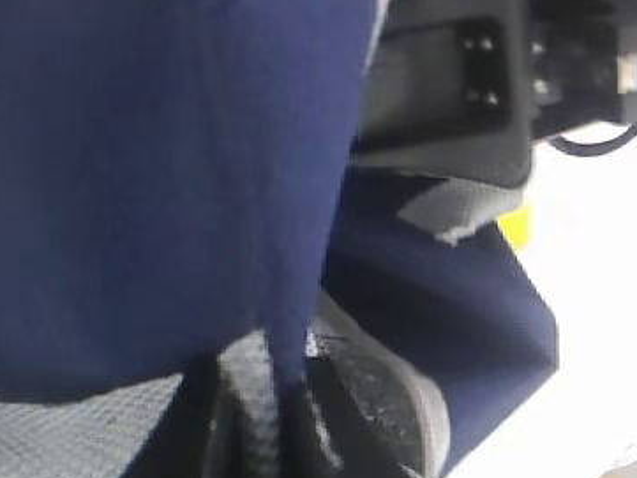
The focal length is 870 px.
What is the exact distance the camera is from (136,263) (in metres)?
0.125

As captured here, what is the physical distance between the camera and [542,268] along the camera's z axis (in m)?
0.456

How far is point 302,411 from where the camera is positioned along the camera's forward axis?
0.100m

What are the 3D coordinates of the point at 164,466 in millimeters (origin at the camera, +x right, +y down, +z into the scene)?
(-15, 23, 87)

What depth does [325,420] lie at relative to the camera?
9.8 cm

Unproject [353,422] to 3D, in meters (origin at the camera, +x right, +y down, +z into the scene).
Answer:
(0.004, 0.020, 0.098)

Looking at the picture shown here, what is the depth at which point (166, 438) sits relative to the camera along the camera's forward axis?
93mm

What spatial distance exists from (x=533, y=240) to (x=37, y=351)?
357 millimetres

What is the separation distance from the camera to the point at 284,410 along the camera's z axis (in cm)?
10.2

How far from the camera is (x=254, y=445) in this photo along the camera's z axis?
0.337ft

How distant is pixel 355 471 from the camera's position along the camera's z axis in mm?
88

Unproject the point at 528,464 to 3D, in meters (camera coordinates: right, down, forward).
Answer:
(0.098, 0.106, 0.429)

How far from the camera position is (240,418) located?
0.341 feet
